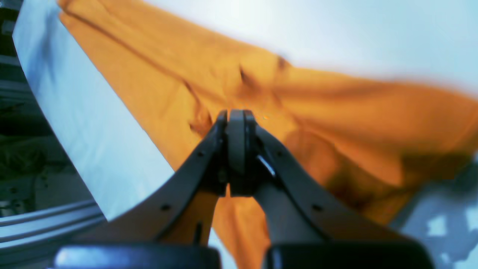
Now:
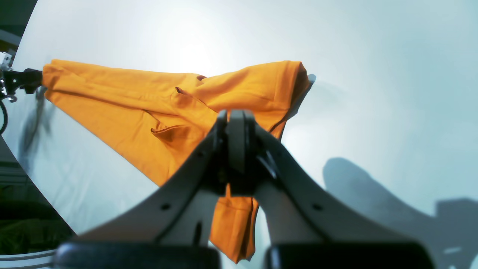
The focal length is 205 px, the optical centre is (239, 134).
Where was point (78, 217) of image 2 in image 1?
[89, 176]
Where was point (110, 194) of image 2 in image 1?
[126, 169]
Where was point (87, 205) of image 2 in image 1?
[100, 168]
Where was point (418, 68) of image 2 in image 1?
out of view
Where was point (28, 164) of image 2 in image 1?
[38, 91]
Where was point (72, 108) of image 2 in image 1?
[89, 42]
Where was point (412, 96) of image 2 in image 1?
out of view
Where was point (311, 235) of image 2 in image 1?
on the gripper
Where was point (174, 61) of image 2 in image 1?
[241, 24]
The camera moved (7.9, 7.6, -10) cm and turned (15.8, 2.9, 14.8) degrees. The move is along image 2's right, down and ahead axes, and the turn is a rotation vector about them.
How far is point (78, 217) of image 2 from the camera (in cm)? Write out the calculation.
Same point in image 1: (89, 176)
Lens distortion: small
With the camera's turn undone = (89, 176) rotated by (-15.8, -2.9, -14.8) degrees = (77, 290)
Disparity in y = 290 - 217 = 73 px
Pixels from centre = 290 - 134 = 156 px
Depth = (focal length * move down - pixels from centre * move ahead) / disparity = (205 * 7.6 - 156 * (-10)) / 73 = (1558 - (-1560)) / 73 = 3118 / 73 = 42.7 cm
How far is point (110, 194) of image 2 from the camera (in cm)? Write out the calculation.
Same point in image 1: (126, 169)
Lens distortion: small
With the camera's turn undone = (126, 169) rotated by (-15.8, -2.9, -14.8) degrees = (121, 268)
Disparity in y = 268 - 194 = 74 px
Pixels from centre = 268 - 134 = 134 px
Depth = (focal length * move down - pixels from centre * move ahead) / disparity = (205 * 7.6 - 134 * (-10)) / 74 = (1558 - (-1340)) / 74 = 2898 / 74 = 39.2 cm
